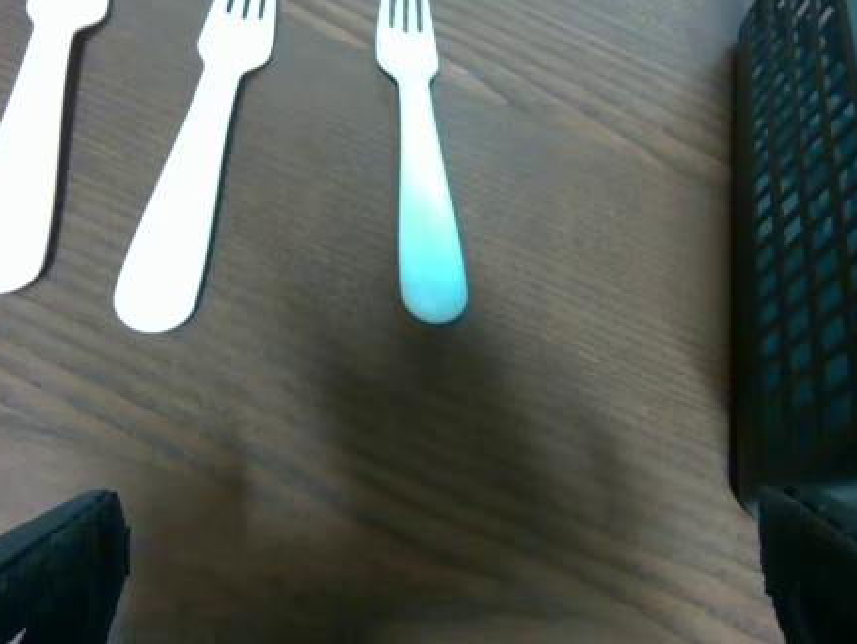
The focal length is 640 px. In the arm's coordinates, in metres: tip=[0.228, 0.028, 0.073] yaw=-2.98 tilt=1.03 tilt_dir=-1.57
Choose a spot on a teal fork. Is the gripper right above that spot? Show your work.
Teal fork: at (417, 170)
Where the gripper would land: (366, 587)
Error right in the picture: about 0.007 m
Error up in the picture: about 0.141 m
Picture right, in the arm's axes = (cos(yaw), sin(yaw)) = (cos(-2.98), sin(-2.98)) = (-0.987, -0.161)
Picture up, in the arm's axes = (-sin(yaw), cos(yaw)) = (0.161, -0.987)
Move = error right * picture right + error up * picture up = 0.007 * (-0.987, -0.161) + 0.141 * (0.161, -0.987) = (0.016, -0.140) m
New position = tip + move = (0.228, 0.028) + (0.016, -0.140) = (0.244, -0.112) m
Length of the move = sqrt(0.016^2 + (-0.140)^2) = 0.141 m
Lined up (within 0.02 m)? 0.141 >= 0.02, so no
